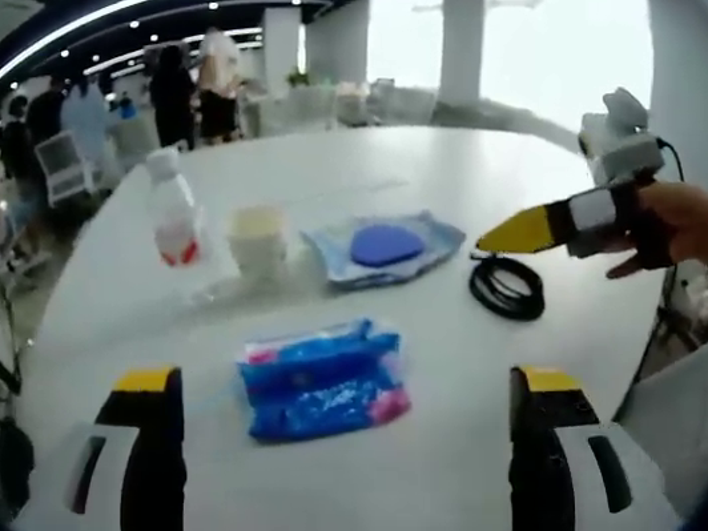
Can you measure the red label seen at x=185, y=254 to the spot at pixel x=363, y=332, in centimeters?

Around 18.9 cm

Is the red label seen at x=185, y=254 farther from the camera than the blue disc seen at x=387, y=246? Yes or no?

No

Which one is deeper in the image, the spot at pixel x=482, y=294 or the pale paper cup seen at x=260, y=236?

The spot at pixel x=482, y=294

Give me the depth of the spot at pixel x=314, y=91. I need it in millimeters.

Around 1924 mm

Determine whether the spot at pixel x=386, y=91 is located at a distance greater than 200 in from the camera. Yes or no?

No

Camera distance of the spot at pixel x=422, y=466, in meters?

Around 0.171 m

